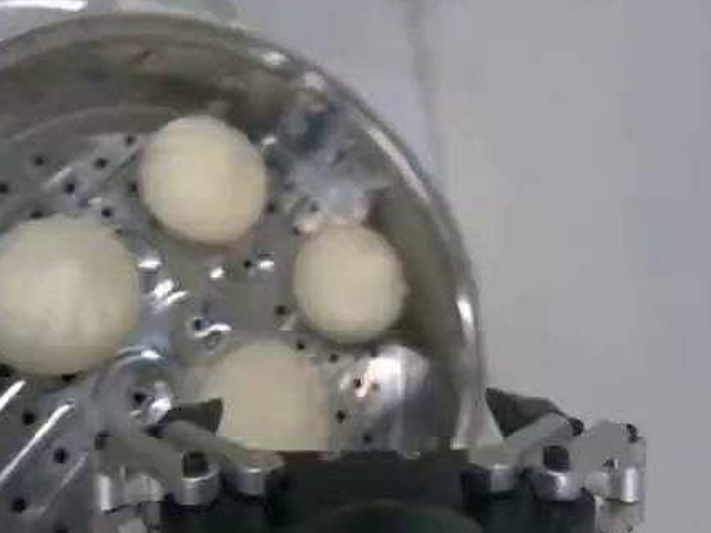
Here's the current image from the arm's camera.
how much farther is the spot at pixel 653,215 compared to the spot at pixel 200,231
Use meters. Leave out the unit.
0.147
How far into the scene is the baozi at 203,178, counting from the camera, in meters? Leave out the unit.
0.299
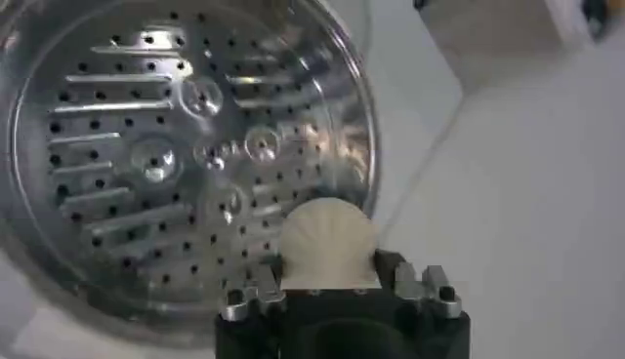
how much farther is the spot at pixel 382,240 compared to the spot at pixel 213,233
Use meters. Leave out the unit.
0.290
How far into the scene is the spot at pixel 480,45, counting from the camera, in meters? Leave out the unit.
0.863
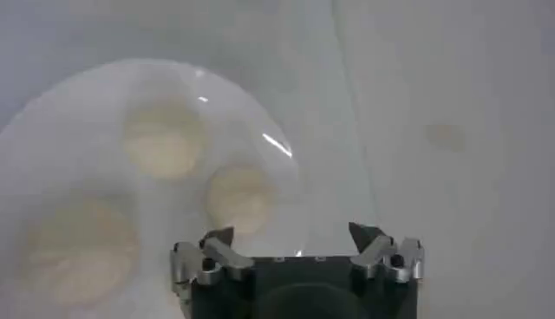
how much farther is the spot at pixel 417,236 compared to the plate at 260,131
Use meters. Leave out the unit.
0.106
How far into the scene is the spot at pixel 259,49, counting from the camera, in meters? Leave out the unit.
0.430
